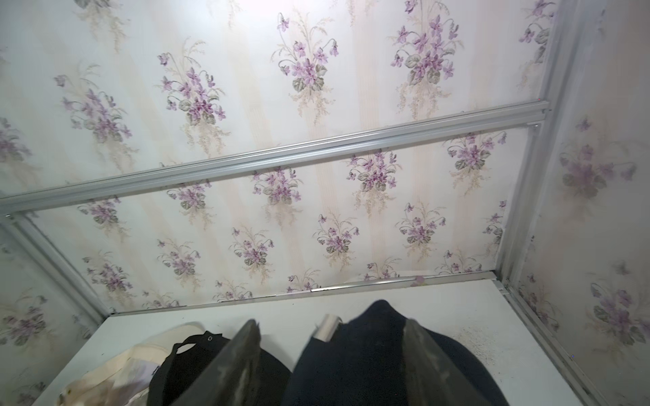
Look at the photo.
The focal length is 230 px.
The distance between the lens and the surface at [114, 86] is 0.44 m.
The surface at [180, 252] lies at a distance from the surface at [214, 364] of about 0.68 m.
As for the surface at [214, 364] and the surface at [180, 252], the farther away is the surface at [180, 252].
The surface at [254, 110] has a depth from the camera of 0.47 m.
The camera's distance to the surface at [364, 136] comes out to 0.44 m.
